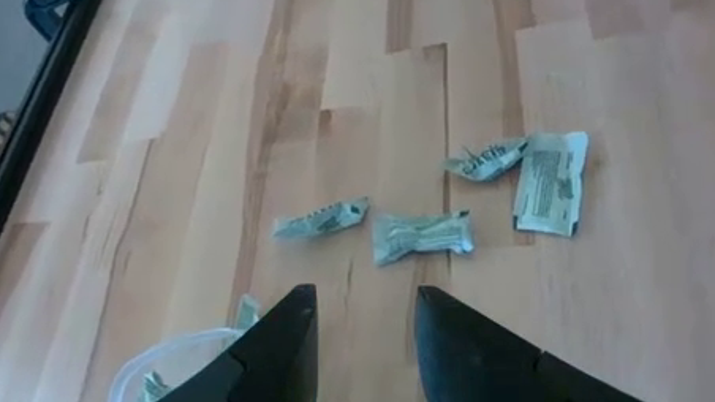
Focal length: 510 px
camera-to-green packet located at 549,189 distance	27.0 centimetres
the green packet located at 549,189 width, estimated	3.0 centimetres
